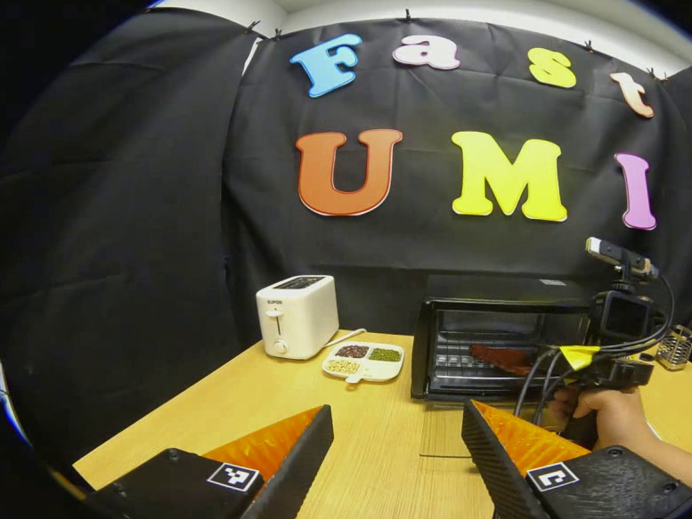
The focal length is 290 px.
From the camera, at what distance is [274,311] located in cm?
52.4

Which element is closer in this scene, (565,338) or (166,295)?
(565,338)

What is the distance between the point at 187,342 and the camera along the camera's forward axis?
26.05 inches

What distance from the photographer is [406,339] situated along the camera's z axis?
62.7cm

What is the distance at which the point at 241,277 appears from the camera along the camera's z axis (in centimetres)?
84.4

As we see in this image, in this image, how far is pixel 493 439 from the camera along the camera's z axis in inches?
3.17

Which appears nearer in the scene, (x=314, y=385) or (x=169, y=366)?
(x=314, y=385)

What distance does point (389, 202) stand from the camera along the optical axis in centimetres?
75.1

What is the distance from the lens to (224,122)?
722mm

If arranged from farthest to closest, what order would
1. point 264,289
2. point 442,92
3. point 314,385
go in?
1. point 442,92
2. point 264,289
3. point 314,385

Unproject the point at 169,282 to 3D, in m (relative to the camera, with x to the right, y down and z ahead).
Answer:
(-0.458, 0.051, 0.626)

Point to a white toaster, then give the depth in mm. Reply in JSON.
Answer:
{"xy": [296, 316], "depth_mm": 525}

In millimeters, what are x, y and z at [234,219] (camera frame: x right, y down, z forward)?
(-345, -143, 822)

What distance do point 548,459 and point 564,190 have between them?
2.803 ft

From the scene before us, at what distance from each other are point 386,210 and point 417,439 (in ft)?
2.039

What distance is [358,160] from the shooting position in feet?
2.499

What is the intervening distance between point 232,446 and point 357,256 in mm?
697

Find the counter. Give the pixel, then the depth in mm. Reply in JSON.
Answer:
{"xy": [370, 497], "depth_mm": 203}

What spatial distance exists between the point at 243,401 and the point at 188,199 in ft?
1.877
